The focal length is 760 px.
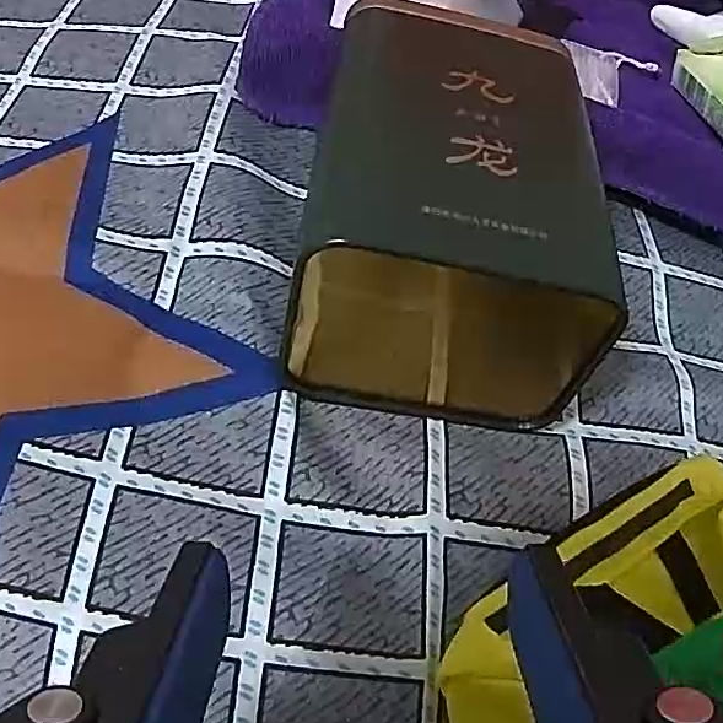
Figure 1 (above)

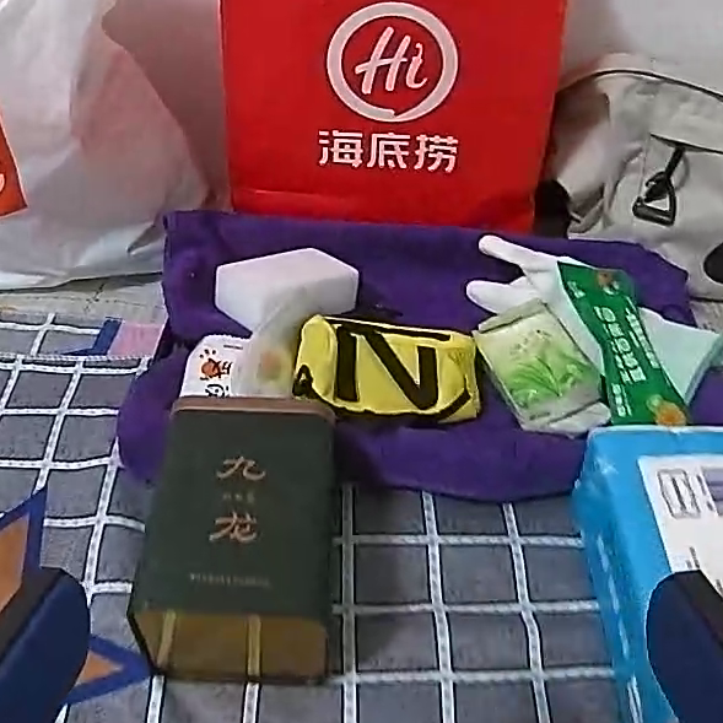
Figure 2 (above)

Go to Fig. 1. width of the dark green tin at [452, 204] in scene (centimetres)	8
